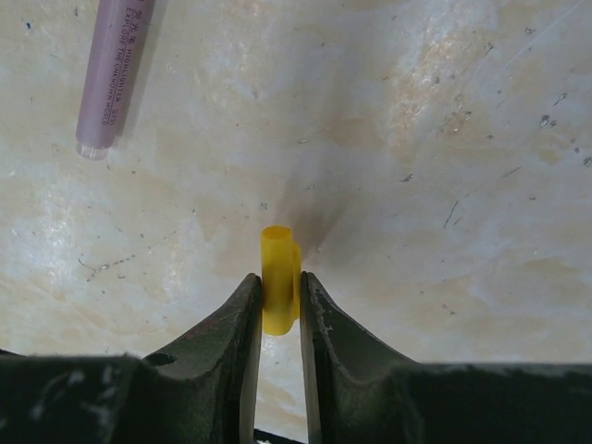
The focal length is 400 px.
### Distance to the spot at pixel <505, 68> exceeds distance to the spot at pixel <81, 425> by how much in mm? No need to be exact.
81

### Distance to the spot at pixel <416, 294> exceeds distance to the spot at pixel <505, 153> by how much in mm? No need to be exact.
38

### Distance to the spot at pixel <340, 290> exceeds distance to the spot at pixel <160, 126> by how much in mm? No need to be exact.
35

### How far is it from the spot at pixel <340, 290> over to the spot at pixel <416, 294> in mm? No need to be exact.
31

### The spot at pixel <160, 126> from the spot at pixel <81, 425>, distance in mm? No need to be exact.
115

